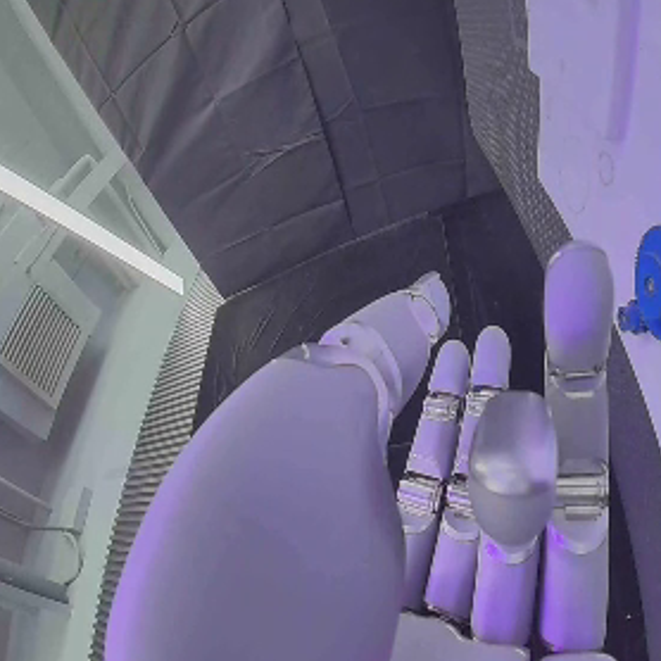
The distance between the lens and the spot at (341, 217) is 131.3 centimeters.
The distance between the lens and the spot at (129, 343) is 179.4 centimeters.
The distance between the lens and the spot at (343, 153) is 117.0 centimeters.
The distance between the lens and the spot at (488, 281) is 91.0 centimeters.
